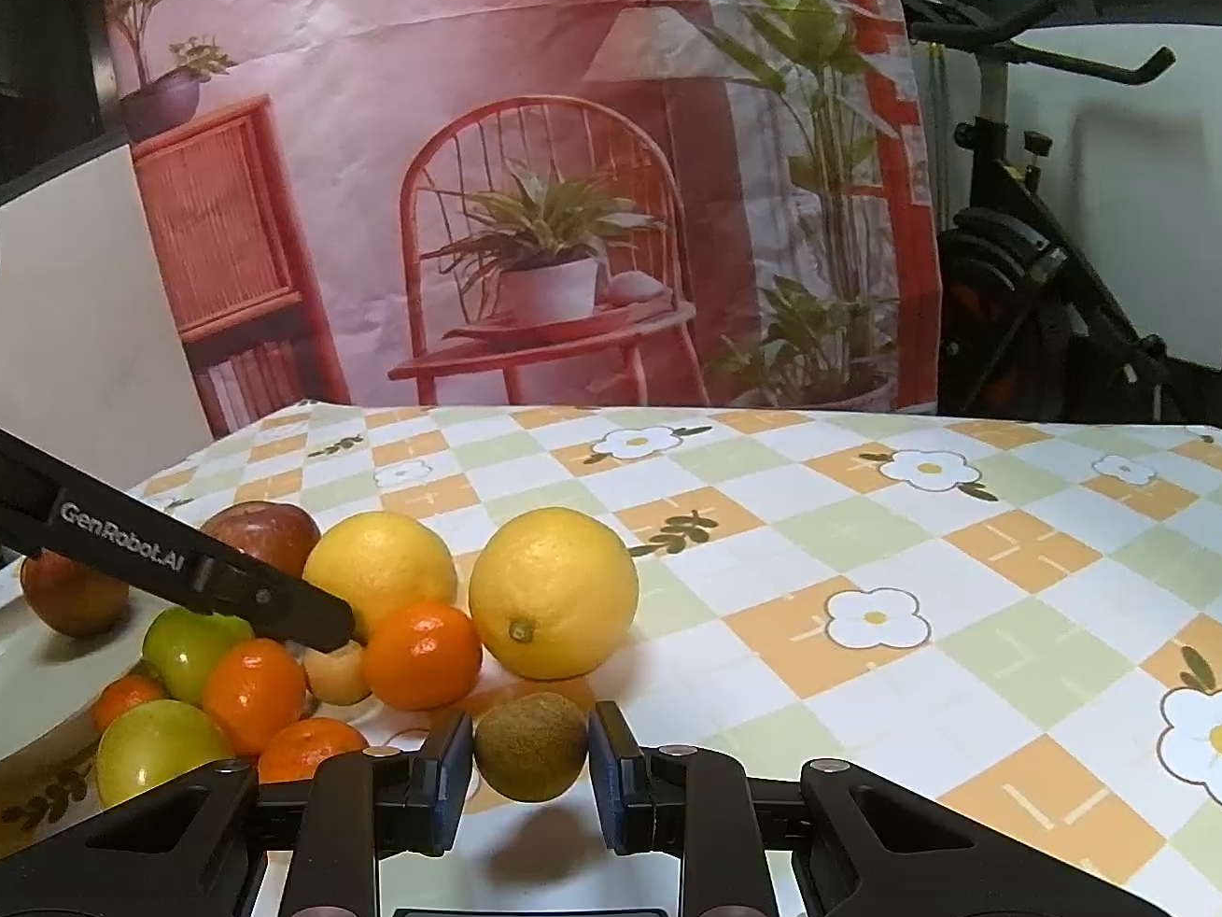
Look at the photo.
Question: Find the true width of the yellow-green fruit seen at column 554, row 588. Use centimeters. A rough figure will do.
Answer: It measures about 5 cm.

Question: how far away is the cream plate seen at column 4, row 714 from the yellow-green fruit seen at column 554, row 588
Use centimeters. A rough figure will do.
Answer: Around 29 cm, point to point.

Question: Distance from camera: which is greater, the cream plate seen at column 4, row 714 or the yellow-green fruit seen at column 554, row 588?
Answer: The cream plate is the farther one.

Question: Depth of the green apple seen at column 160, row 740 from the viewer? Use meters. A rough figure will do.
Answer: The green apple seen at column 160, row 740 sits about 0.18 m away.

